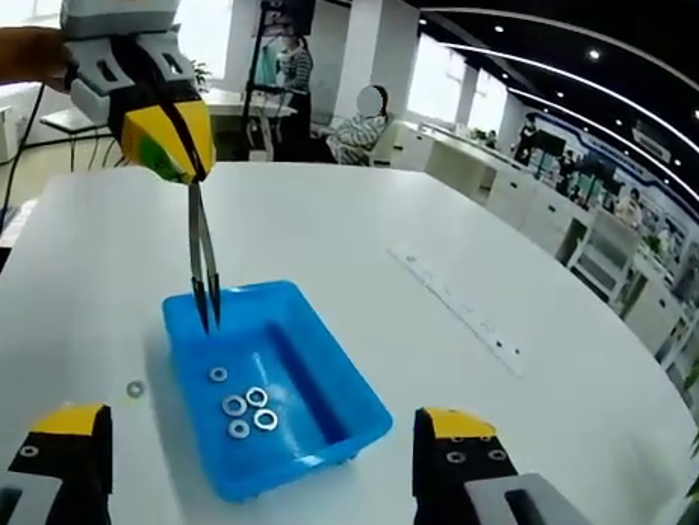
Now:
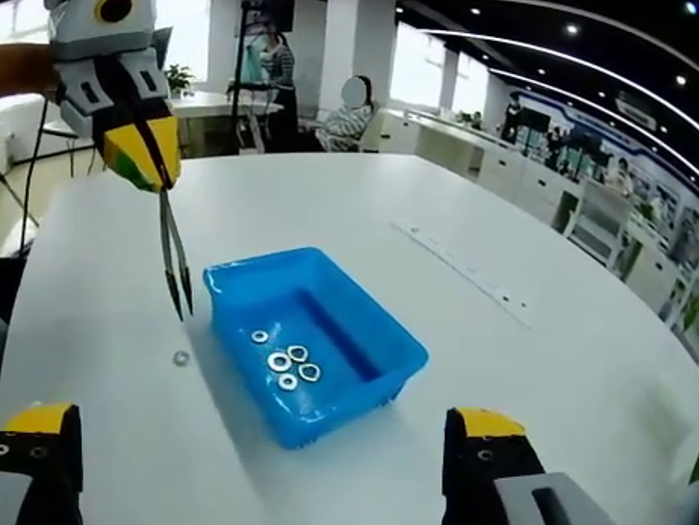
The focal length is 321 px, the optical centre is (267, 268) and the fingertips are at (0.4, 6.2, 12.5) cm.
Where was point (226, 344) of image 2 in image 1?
[180, 380]
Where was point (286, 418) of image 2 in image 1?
[229, 471]
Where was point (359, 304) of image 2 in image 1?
[328, 353]
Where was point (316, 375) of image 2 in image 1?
[272, 424]
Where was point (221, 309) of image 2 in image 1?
[180, 340]
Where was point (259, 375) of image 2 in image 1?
[209, 420]
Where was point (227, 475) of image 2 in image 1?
[165, 524]
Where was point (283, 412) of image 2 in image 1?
[227, 464]
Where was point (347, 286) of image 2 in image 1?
[317, 330]
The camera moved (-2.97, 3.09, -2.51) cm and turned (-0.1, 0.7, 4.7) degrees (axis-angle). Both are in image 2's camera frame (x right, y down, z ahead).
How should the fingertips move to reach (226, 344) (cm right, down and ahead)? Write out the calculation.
Match in image 1: (180, 380)
Lens distortion: too large to triangulate
Depth ≈ 26.9 cm
Right of the camera = (x − centre x) × depth ÷ focal length = (226 − 267) × 26.9 ÷ 321 = -3.4 cm
Down from the camera = (y − centre y) × depth ÷ focal length = (344 − 268) × 26.9 ÷ 321 = 6.4 cm
From the fingertips = (right, down, depth) − fingertips = (-3.4, 6.4, 26.9) − (0.4, 6.2, 12.5) = (-3.8, 0.2, 14.4) cm
If I closed now, would that point be between the fingertips? no
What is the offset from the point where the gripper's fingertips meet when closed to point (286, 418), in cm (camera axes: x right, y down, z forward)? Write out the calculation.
Match in image 1: (229, 471)
Lens distortion: too large to triangulate
Depth ≈ 16.9 cm
Right of the camera ≈ 1.1 cm
Down from the camera ≈ 8.5 cm
From the fingertips = (right, down, depth) − fingertips = (1.1, 8.5, 16.9) − (0.4, 6.2, 12.5) = (0.7, 2.3, 4.4) cm
If I closed now, would that point be between the fingertips? no
